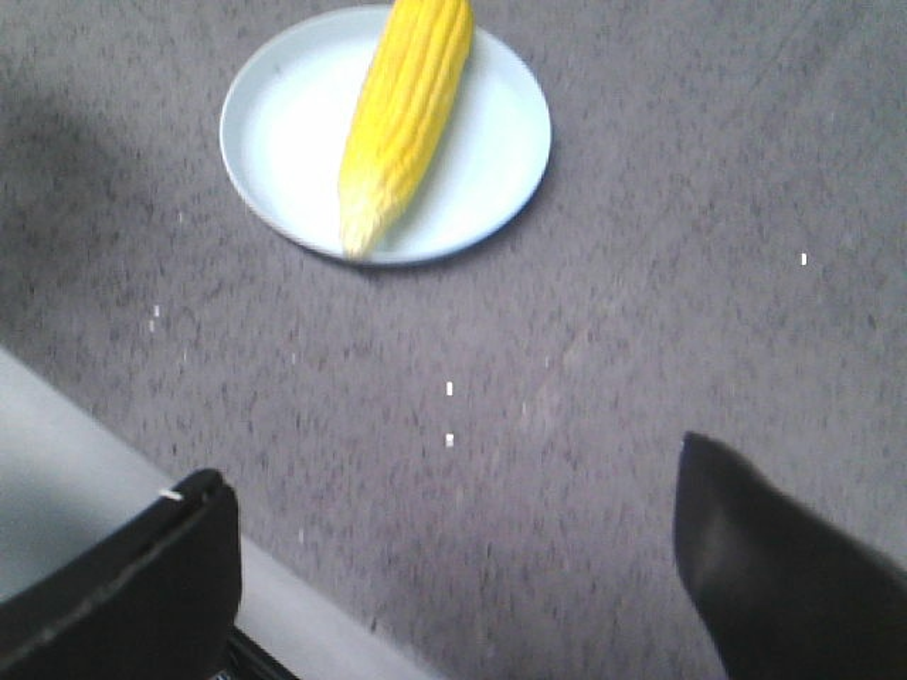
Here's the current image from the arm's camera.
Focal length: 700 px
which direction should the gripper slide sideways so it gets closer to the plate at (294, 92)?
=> Left.
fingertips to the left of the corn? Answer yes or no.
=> No.
